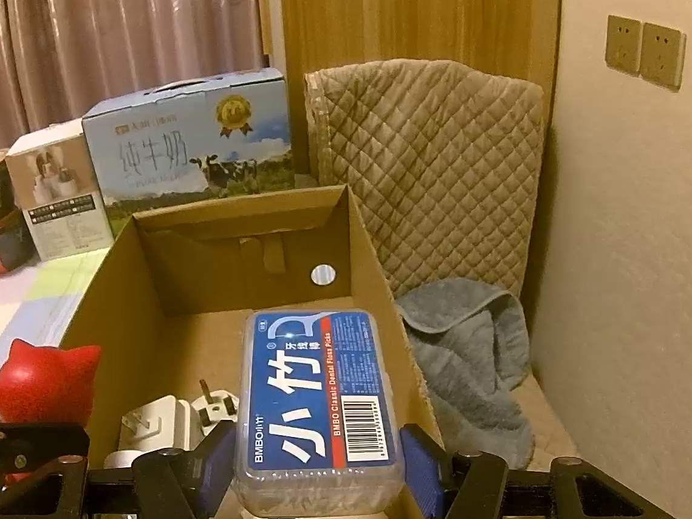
(1) After a horizontal flip of this frame, like a selfie preview, where would the blue milk carton at 192,146 appear: left or right? Format: JSON
Solution: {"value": "right"}
(2) Suppose the photo fades out column by column, beginning on the left. Is the blue milk carton at 192,146 gone before the middle of the picture? Format: JSON
Solution: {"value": "yes"}
(3) Where should a highlight box go to cover the white carton at 59,194, right or left? Format: JSON
Solution: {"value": "left"}
(4) If the cat figurine swapped spots with whatever lies at the centre of the frame, would the cat figurine head right or left? Format: JSON
Solution: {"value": "right"}
(5) Pushing the cat figurine leftward: does that bring it nearer the image centre? Format: JSON
Solution: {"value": "no"}
